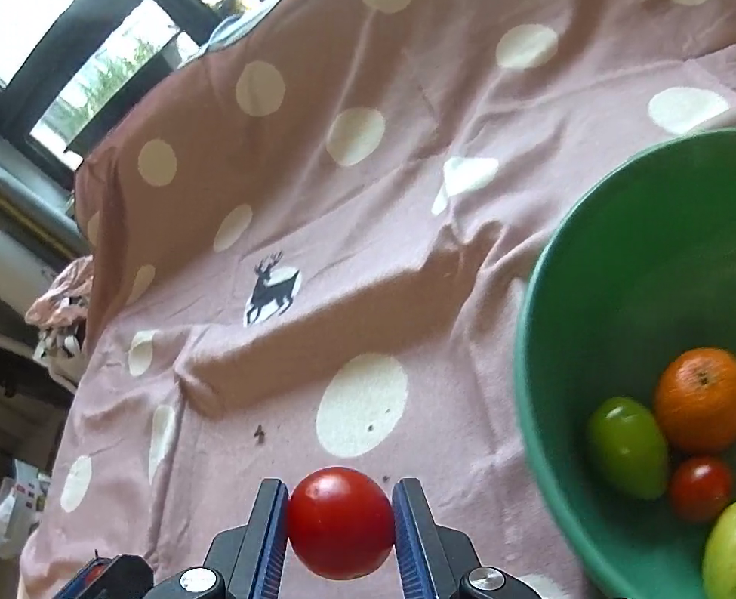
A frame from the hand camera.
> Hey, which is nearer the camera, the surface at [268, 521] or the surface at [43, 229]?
The surface at [268, 521].
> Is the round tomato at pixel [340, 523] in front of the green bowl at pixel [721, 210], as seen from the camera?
Yep.
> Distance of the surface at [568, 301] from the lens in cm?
17.3 cm.
